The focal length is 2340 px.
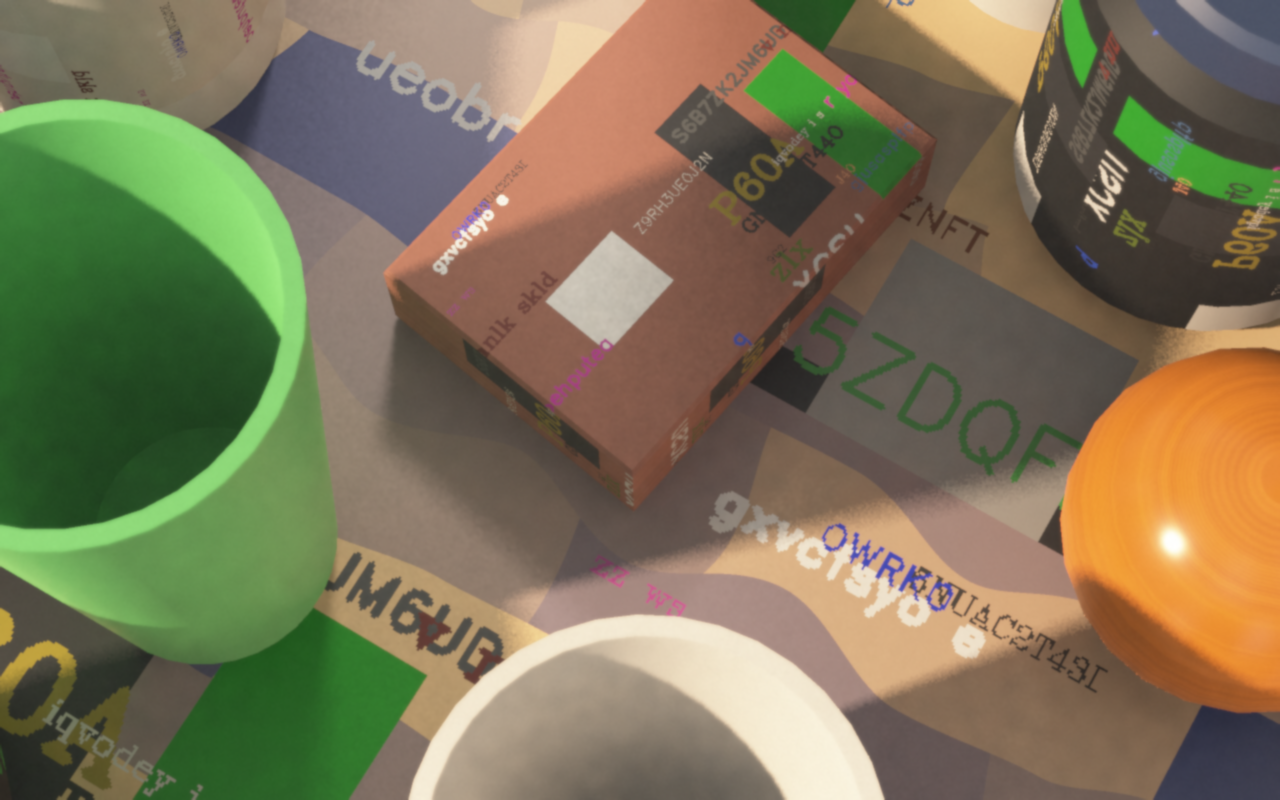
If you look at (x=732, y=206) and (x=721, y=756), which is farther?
(x=732, y=206)

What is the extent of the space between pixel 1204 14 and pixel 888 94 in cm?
11.5

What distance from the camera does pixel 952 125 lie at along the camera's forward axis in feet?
1.48

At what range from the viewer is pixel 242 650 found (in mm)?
410

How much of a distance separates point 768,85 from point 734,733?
0.13 m

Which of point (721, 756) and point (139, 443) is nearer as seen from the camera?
point (721, 756)

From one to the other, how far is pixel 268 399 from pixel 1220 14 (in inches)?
5.84

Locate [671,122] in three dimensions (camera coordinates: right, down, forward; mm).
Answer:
(6, -51, 426)

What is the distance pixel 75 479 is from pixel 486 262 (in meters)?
0.08

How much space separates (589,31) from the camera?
1.499ft

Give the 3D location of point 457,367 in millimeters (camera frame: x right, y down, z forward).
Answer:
(-34, -6, 434)

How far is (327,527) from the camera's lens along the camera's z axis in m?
0.40

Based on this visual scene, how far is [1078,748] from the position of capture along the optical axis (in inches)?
16.15

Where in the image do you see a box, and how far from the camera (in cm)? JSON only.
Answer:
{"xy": [660, 233], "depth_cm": 41.8}

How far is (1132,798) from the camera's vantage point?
40.7cm

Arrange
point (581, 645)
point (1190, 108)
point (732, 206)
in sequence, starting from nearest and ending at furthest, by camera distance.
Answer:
point (581, 645), point (1190, 108), point (732, 206)

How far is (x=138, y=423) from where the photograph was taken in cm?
41.6

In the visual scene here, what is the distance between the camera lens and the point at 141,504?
42.2 cm
